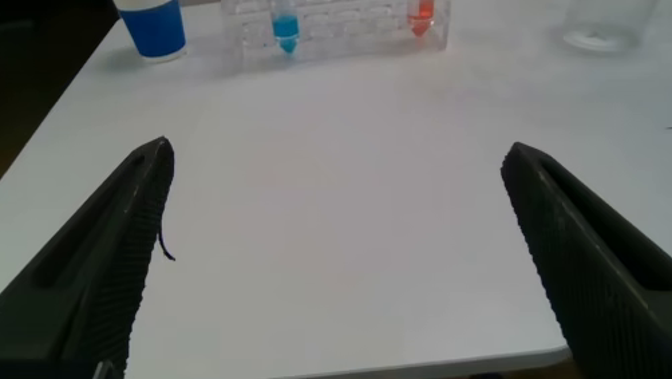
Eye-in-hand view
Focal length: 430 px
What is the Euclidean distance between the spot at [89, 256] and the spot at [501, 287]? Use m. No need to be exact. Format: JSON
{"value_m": 0.24}
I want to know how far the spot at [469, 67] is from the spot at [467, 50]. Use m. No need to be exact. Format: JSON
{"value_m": 0.04}
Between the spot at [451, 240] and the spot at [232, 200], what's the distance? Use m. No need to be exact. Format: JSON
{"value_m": 0.16}
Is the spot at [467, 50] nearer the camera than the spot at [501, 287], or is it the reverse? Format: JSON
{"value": "spot at [501, 287]"}
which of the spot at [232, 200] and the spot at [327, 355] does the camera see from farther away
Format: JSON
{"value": "spot at [232, 200]"}
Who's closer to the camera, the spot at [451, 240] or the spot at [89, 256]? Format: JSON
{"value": "spot at [89, 256]"}
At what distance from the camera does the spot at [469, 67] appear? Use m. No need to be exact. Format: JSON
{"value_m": 0.45}
